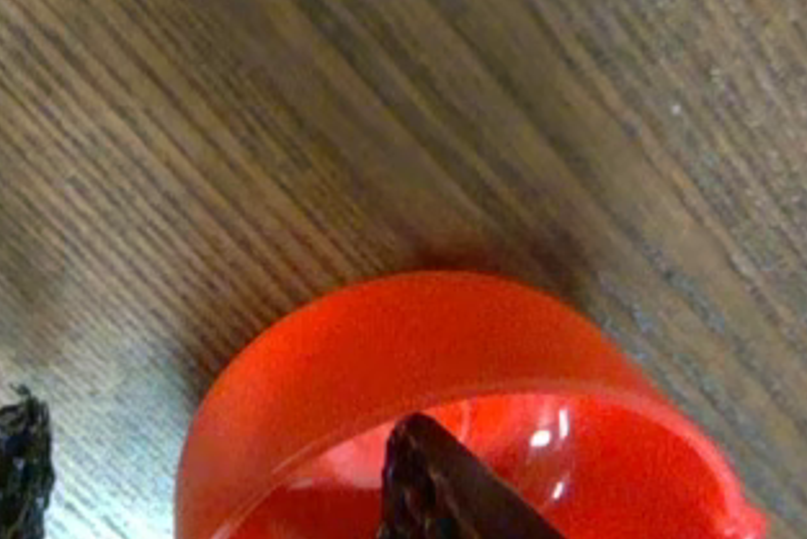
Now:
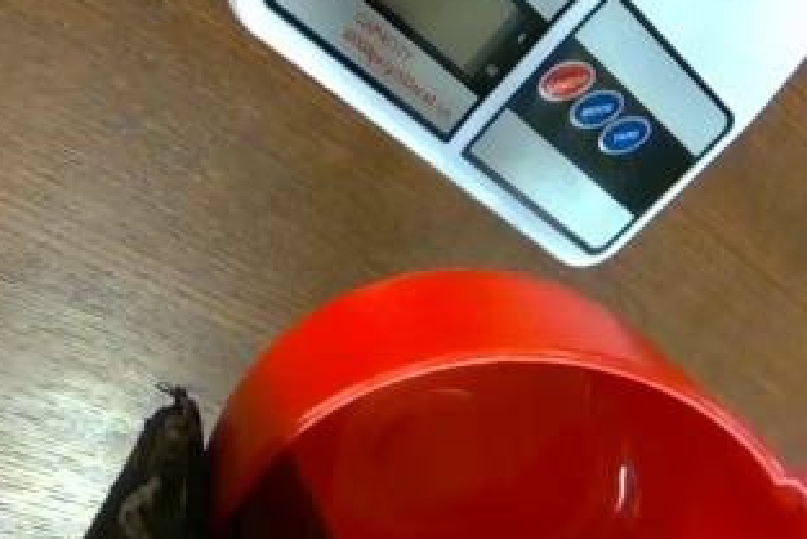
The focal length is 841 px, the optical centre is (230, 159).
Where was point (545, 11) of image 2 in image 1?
out of view
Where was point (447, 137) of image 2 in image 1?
out of view
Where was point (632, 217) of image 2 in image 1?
out of view
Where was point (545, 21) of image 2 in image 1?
out of view
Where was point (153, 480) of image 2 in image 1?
on the gripper
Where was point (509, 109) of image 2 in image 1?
out of view
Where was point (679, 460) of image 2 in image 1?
on the gripper
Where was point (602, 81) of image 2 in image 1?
out of view
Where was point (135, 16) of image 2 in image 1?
out of view
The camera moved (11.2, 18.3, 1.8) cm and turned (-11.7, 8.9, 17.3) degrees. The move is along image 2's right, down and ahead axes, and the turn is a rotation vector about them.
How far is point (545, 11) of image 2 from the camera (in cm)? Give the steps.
In image 1: out of view, so can't triangulate
Estimated depth ≈ 20.6 cm
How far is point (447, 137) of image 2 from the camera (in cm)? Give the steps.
In image 1: out of view, so can't triangulate
Estimated depth ≈ 21.7 cm
